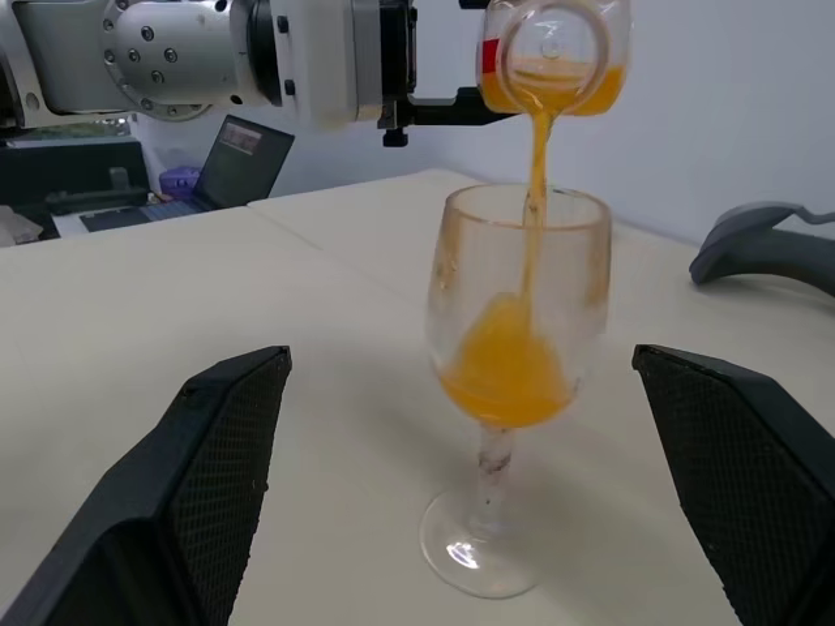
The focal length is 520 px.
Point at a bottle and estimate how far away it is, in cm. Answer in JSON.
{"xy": [561, 46], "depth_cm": 17.2}
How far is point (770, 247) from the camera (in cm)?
48.8
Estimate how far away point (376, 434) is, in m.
0.327
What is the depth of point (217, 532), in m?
0.068
